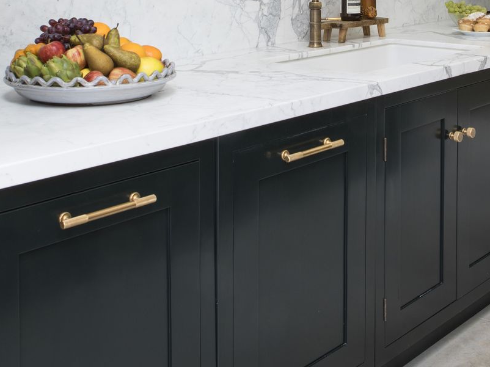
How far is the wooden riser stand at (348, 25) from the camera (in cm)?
279.3
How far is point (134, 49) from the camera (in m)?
1.749
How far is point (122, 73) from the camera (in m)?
1.637
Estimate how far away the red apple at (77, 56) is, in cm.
163.9
